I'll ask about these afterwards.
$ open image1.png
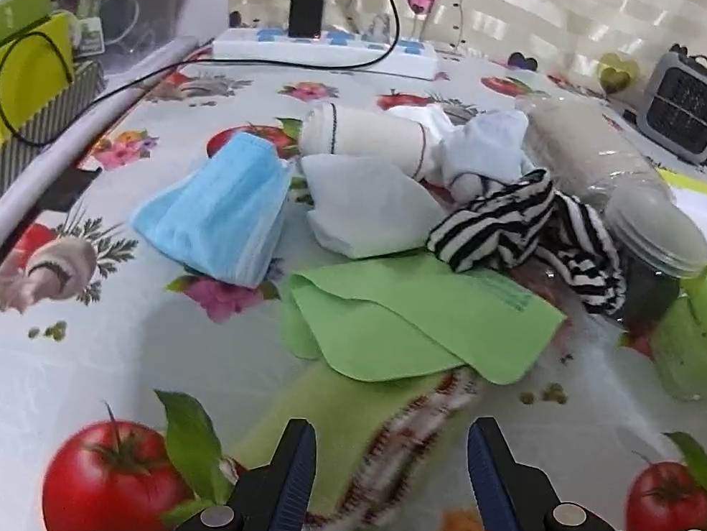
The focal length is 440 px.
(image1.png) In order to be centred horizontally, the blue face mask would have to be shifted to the right.
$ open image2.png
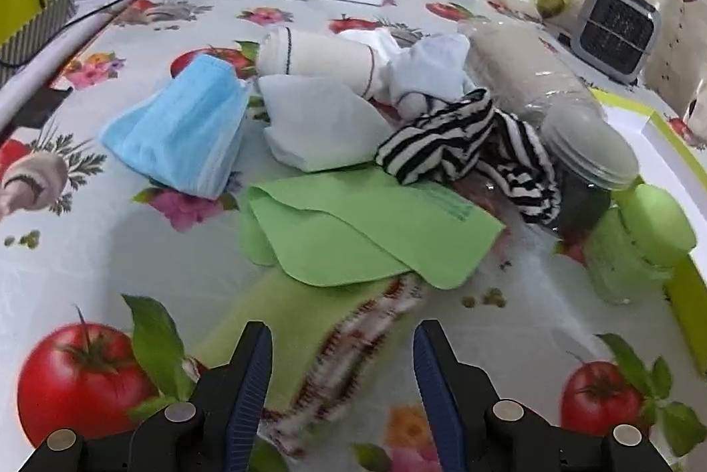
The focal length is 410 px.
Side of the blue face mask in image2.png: left.
